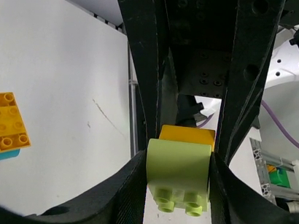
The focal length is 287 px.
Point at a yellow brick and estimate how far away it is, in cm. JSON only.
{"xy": [188, 134], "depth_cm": 15.6}
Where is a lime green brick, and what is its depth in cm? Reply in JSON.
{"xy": [178, 174], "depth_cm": 13.7}
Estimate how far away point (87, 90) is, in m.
0.535
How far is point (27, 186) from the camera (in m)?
0.390
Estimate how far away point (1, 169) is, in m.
0.374
